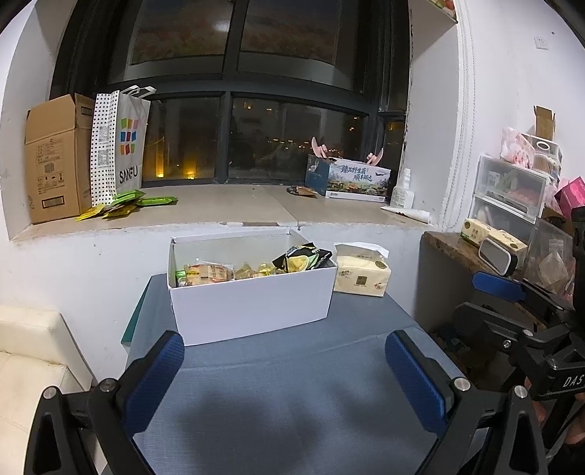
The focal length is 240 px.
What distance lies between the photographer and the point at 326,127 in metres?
1.108

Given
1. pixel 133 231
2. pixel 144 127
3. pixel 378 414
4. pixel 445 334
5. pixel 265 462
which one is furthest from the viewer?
pixel 445 334

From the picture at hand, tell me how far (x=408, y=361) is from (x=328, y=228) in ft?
1.890

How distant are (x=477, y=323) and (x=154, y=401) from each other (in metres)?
0.164

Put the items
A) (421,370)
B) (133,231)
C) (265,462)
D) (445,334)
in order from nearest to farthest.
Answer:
1. (421,370)
2. (265,462)
3. (133,231)
4. (445,334)

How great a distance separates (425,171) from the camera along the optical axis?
0.834 metres

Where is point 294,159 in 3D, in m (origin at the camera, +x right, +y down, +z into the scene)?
(0.010, -0.372, 1.125)

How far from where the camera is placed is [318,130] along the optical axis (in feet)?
3.615

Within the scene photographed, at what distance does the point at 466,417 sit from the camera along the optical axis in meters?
0.045

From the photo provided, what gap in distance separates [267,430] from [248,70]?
120.3 centimetres

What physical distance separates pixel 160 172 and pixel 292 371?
3.296 feet

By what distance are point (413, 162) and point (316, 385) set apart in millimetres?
913

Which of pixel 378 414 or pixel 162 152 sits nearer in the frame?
pixel 378 414

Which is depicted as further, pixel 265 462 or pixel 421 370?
pixel 265 462

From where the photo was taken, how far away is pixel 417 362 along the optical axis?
0.080 meters

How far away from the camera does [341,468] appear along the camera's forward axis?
18.9cm

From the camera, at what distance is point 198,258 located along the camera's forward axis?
1.706ft

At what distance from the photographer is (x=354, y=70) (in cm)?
104.4

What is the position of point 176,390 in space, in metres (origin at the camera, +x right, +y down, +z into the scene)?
(-0.167, 0.215, 0.269)

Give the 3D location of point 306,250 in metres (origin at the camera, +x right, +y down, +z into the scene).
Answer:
(0.026, 0.024, 0.461)

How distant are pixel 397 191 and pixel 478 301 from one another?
0.779 metres

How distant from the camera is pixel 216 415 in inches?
9.71

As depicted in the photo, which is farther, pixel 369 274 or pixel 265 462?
pixel 369 274
